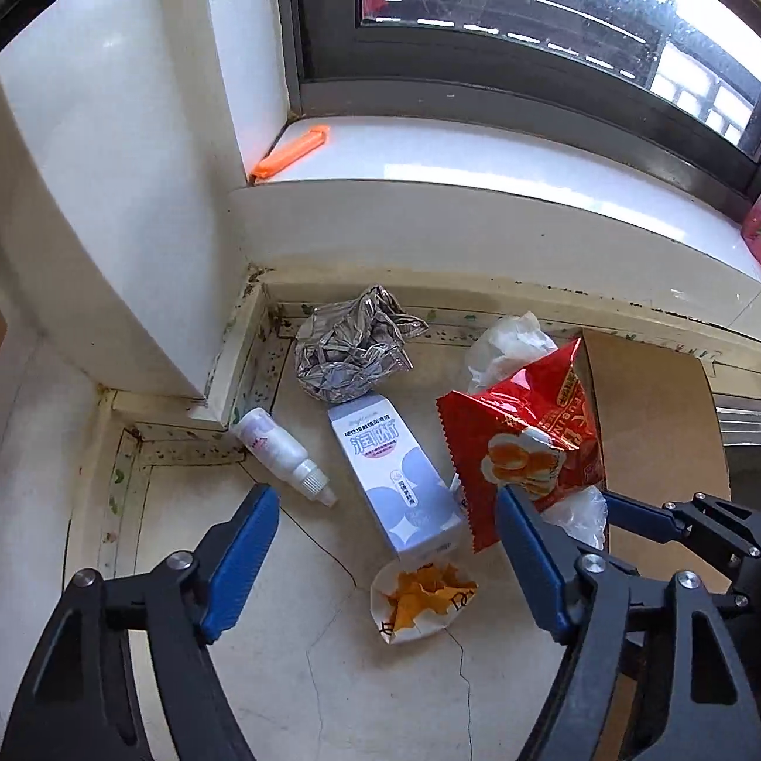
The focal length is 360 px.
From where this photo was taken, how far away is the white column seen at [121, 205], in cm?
Approx. 9.0 cm.
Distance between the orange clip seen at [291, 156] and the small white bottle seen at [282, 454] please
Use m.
Approx. 0.172 m.
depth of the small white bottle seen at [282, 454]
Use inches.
Approx. 7.6 in.
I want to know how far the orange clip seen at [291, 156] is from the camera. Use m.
Approx. 0.169 m.
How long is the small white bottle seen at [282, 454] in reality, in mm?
Approx. 72 mm.
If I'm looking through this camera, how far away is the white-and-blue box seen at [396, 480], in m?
Approx. 0.166 m.
